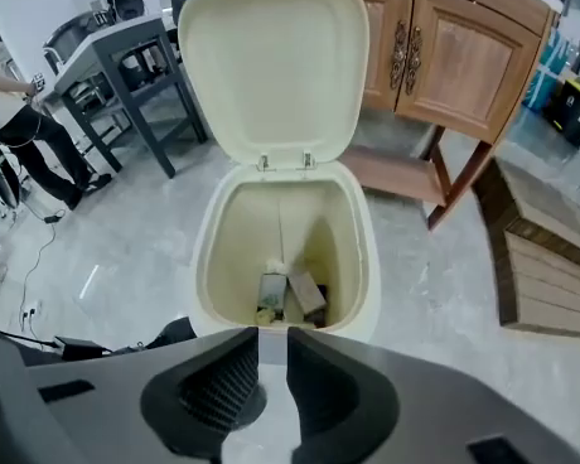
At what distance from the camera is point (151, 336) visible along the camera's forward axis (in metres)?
0.51

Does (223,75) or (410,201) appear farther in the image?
(410,201)

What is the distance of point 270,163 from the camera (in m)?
0.28

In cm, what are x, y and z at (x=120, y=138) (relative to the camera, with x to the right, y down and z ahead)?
(-121.3, -70.7, 101.4)

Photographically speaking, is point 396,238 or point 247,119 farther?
point 396,238

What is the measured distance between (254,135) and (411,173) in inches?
24.97

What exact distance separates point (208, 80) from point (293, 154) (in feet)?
0.48

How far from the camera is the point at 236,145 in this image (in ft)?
0.83

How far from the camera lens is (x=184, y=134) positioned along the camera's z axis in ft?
3.71

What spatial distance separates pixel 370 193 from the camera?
762 millimetres

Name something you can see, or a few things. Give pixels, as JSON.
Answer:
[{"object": "wooden cabinet", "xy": [463, 35]}, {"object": "lid", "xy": [274, 61]}, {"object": "wooden step", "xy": [557, 280]}]

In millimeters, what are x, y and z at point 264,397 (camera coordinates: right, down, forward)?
(-60, 434, 399)

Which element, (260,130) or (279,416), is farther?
(279,416)

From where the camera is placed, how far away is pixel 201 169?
3.134 ft

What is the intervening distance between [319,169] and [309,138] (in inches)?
1.92

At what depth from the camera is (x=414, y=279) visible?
1.864 feet

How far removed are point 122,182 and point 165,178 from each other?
41.7 cm

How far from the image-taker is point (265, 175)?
284 millimetres
